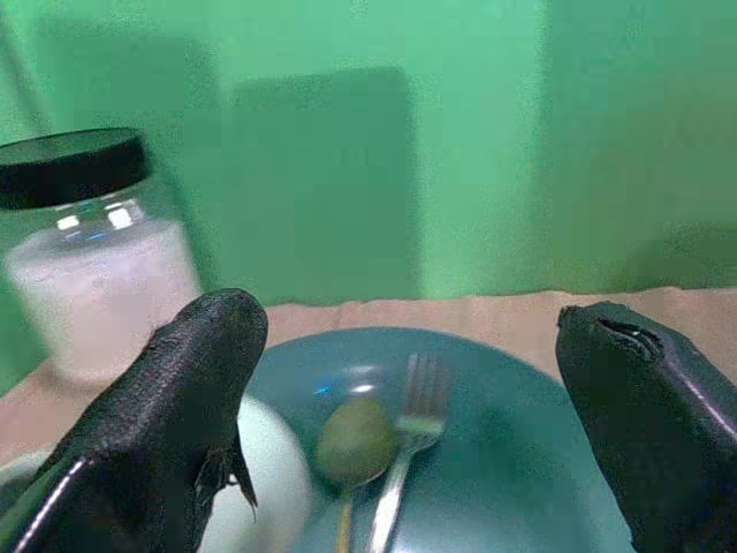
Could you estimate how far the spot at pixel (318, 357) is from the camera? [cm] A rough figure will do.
about 26 cm
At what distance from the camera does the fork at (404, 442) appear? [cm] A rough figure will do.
about 23 cm
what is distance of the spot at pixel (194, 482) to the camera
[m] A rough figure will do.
about 0.07 m
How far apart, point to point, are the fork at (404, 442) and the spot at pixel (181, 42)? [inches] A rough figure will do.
about 11 in
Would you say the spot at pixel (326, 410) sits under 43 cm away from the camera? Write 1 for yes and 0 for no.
1
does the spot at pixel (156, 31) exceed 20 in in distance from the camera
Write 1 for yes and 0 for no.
0
